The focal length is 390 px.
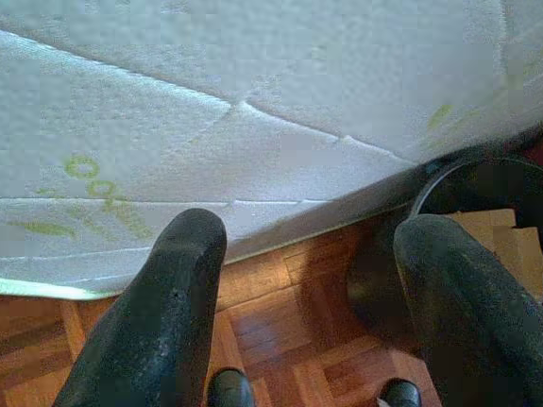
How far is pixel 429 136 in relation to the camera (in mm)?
278

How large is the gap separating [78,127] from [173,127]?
3.4 centimetres

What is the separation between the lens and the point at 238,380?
0.584 meters

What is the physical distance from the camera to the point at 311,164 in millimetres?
247

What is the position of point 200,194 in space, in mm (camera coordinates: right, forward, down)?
(-42, 232, -6)

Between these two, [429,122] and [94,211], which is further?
[429,122]

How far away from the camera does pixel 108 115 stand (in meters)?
0.137

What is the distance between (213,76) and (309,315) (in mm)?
555

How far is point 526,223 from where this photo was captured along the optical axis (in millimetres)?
454

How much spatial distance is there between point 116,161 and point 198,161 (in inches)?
1.51

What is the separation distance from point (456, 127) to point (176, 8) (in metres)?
0.241

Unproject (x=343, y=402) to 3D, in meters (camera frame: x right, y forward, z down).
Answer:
(0.116, 0.608, 0.321)

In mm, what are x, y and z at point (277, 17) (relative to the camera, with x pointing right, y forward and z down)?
(2, 117, -56)

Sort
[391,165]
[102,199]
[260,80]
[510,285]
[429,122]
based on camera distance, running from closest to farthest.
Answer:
1. [510,285]
2. [260,80]
3. [102,199]
4. [429,122]
5. [391,165]

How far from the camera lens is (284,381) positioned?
60.6 cm

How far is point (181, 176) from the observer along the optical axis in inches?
7.90

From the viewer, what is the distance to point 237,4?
10.8 cm

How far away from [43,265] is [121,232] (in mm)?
77

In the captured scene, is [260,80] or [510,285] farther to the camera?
[260,80]

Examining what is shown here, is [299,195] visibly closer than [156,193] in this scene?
No

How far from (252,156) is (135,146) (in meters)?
0.063

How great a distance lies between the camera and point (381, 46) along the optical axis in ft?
0.484

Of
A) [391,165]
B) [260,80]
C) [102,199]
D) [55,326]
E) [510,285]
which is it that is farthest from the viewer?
[55,326]
